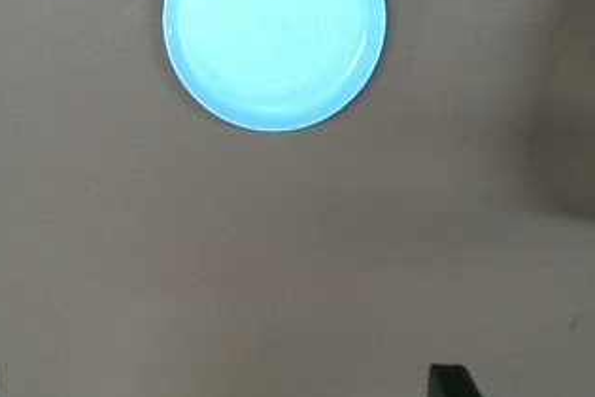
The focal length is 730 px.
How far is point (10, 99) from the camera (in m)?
0.636
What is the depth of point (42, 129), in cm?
64.1
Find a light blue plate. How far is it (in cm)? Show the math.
Pixel: (274, 17)
Opposite edges: (163, 18), (386, 18)
Size in pixels = 386 - 163 = 223 px
Real size ≈ 18.6 cm
Distance from the camera = focal length * real size / size in pixels = 730 * 18.6 / 223 = 60.9 cm
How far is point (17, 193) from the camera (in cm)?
65.0
